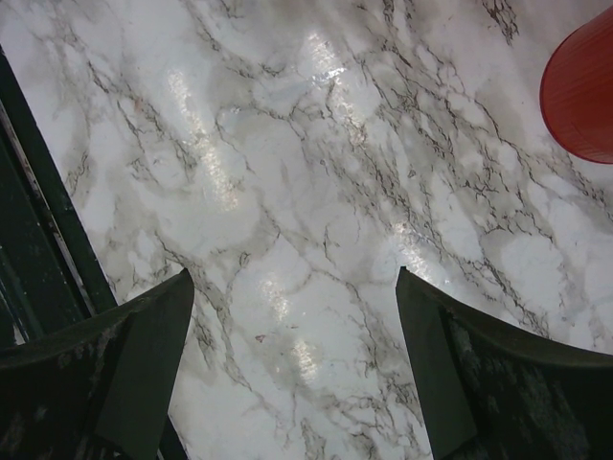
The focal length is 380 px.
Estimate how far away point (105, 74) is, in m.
0.311
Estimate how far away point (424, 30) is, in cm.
28.2
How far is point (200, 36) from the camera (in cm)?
30.0
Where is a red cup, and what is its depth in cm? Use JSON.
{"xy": [578, 76], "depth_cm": 23.6}
